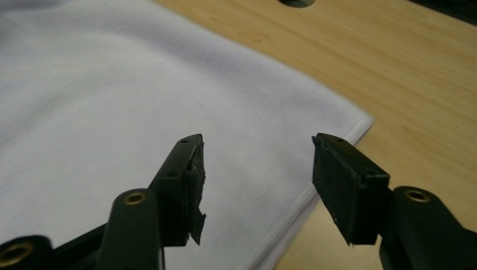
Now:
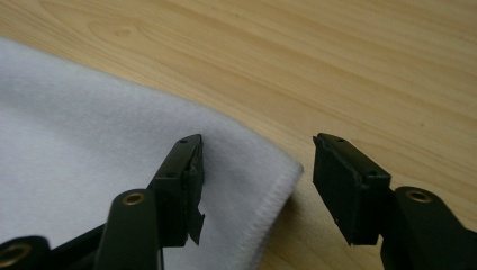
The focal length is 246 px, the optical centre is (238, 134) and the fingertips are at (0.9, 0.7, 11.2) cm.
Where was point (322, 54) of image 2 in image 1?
[387, 73]
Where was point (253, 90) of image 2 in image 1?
[338, 86]
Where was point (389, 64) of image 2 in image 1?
[437, 87]
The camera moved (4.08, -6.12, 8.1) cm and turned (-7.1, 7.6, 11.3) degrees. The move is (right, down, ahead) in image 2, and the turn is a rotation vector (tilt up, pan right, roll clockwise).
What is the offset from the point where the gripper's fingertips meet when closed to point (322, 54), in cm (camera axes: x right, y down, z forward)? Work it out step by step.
In image 1: (387, 73)
Lens distortion: small
Corrected for the turn = (387, 73) rotated by (7.1, -7.6, -11.3) degrees = (334, 20)
Parallax in y = 20 - 54 = -34 px
Pixels from centre = 20 - 134 = -114 px
Depth = (focal length * move down - pixels from centre * move ahead) / parallax = (246 * (-6.12) - (-114) * 8.1) / (-34) = (-1505.52 - (-923.4)) / (-34) = -582.12 / (-34) = 17.1 cm
Right of the camera = (x - centre x) * depth / focal length = (322 - 238) * 17.1 / 246 = 5.8 cm
Down from the camera = (y - centre y) * depth / focal length = (54 - 134) * 17.1 / 246 = -5.6 cm
Offset = (right, down, depth) - fingertips = (5.8, -5.6, 17.1) - (0.9, 0.7, 11.2) = (4.9, -6.3, 5.9) cm
Would the fingertips close on that exact spot? no
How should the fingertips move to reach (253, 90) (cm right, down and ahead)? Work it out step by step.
In image 1: (338, 86)
Lens distortion: small
Corrected for the turn = (338, 86) rotated by (7.1, -7.6, -11.3) degrees = (291, 41)
Parallax in y = 41 - 90 = -49 px
Pixels from centre = 41 - 134 = -93 px
Depth = (focal length * move down - pixels from centre * move ahead) / parallax = (246 * (-6.12) - (-93) * 8.1) / (-49) = (-1505.52 - (-753.3)) / (-49) = -752.22 / (-49) = 15.4 cm
Right of the camera = (x - centre x) * depth / focal length = (253 - 238) * 15.4 / 246 = 0.9 cm
Down from the camera = (y - centre y) * depth / focal length = (90 - 134) * 15.4 / 246 = -2.8 cm
Offset = (right, down, depth) - fingertips = (0.9, -2.8, 15.4) - (0.9, 0.7, 11.2) = (0.0, -3.5, 4.2) cm
Would the fingertips close on that exact spot? no
